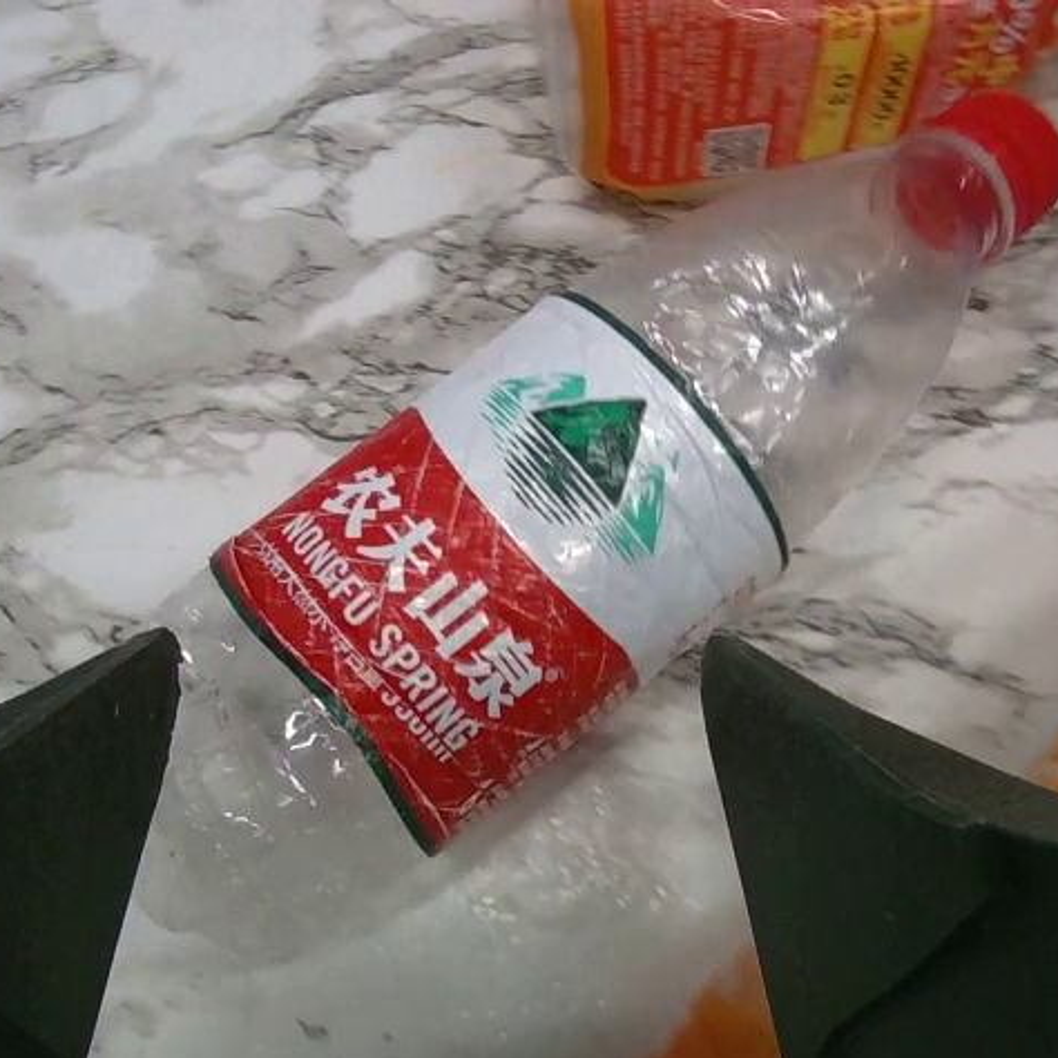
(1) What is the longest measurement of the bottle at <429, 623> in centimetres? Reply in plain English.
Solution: 24.5 cm or so.
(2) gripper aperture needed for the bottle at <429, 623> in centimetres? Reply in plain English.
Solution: 6.3 cm
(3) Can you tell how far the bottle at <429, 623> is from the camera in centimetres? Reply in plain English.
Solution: About 14.0 cm from the camera.
